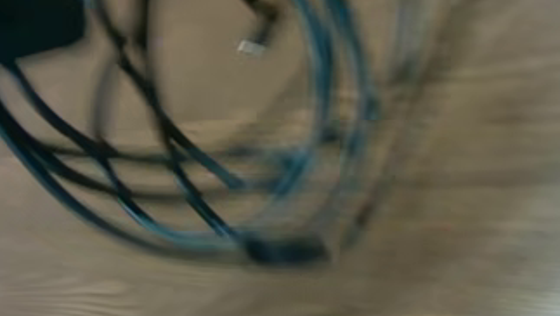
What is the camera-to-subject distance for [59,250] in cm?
66.8

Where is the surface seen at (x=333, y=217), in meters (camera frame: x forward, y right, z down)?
(0.403, 0.039, 0.043)

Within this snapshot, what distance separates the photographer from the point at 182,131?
1.887 feet

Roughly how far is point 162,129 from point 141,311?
189mm

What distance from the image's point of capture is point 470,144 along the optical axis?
1.140ft

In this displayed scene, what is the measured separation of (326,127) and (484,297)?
0.187 meters

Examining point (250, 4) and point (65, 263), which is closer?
point (250, 4)

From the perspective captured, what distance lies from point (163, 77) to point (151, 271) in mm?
220

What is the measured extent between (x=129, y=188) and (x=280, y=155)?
0.708 ft

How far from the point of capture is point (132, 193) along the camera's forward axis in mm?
600

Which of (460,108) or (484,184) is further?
(460,108)

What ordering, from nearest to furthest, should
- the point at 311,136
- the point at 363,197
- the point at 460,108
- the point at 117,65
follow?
the point at 460,108, the point at 363,197, the point at 311,136, the point at 117,65

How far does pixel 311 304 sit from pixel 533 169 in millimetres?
175

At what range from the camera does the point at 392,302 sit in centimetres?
34.6

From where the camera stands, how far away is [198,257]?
0.492 m

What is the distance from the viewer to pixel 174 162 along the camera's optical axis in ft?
1.861

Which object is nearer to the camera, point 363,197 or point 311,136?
point 363,197

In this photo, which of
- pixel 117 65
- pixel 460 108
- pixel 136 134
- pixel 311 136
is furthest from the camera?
pixel 117 65

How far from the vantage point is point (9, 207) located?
0.804 meters

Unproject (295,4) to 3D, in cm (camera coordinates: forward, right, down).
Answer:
(52.0, 1.6, -13.7)

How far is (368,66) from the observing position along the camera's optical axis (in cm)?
43.2

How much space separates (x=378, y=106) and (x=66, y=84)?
0.542 meters

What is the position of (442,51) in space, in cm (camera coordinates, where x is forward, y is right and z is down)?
(38.9, 11.4, -7.4)
